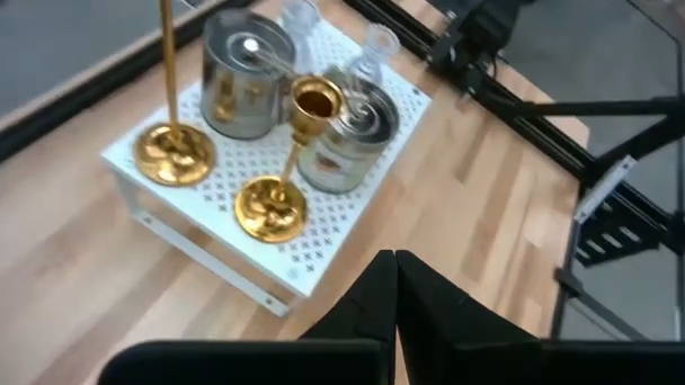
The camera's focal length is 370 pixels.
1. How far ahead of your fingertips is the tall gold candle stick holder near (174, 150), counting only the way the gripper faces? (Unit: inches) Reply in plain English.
Along the gripper's pointing direction, the tall gold candle stick holder near (174, 150) lies ahead of the fingertips by 8.9 inches.
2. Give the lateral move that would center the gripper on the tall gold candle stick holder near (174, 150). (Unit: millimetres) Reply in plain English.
The side offset from the fingertips to the tall gold candle stick holder near (174, 150) works out to 180 millimetres to the left.
